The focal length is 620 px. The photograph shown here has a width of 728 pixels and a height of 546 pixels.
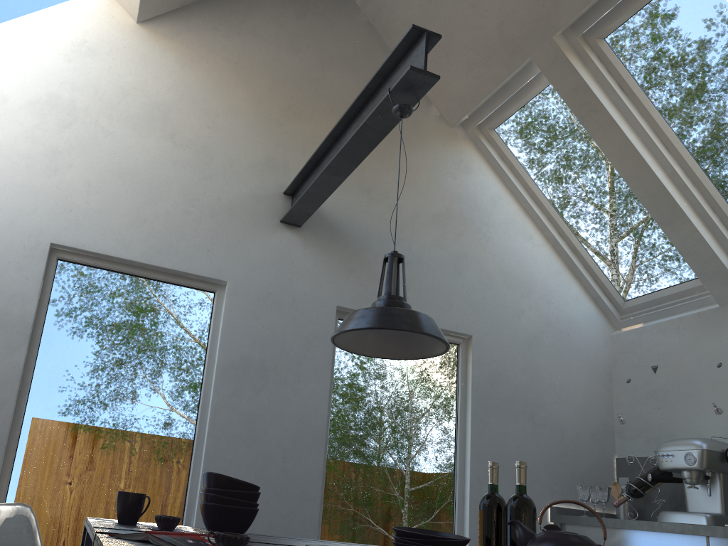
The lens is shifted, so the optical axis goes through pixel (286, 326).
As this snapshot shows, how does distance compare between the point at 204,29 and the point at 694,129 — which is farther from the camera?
the point at 204,29

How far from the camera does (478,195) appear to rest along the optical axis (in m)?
4.41

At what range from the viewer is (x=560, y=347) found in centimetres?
434

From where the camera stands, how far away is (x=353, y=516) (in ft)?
11.9

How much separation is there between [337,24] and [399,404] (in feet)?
8.70

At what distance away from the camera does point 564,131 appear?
159 inches

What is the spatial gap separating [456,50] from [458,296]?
5.27 feet

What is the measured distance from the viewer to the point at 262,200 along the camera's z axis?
12.5 feet

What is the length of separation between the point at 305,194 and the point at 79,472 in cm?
192

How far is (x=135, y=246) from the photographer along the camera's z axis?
3486mm

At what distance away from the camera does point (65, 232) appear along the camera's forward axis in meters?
3.37

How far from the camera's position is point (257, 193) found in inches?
150

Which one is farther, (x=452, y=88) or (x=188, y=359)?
(x=452, y=88)

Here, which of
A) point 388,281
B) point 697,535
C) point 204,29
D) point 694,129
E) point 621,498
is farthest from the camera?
point 204,29

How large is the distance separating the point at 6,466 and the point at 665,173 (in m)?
3.97

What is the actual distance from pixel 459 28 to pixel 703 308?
7.63 feet

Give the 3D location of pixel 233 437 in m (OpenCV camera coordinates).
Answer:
(-0.30, 0.61, 3.42)

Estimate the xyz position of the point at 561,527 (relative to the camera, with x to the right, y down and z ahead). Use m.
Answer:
(1.71, 1.26, 3.90)

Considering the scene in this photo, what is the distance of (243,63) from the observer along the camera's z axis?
158 inches

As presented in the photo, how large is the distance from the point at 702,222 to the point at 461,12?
75.1 inches

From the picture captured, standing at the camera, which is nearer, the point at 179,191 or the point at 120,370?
the point at 120,370

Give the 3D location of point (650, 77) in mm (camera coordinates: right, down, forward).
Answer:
(2035, -1382, 3461)

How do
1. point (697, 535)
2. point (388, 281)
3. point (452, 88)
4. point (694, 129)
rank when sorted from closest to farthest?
point (388, 281)
point (697, 535)
point (694, 129)
point (452, 88)
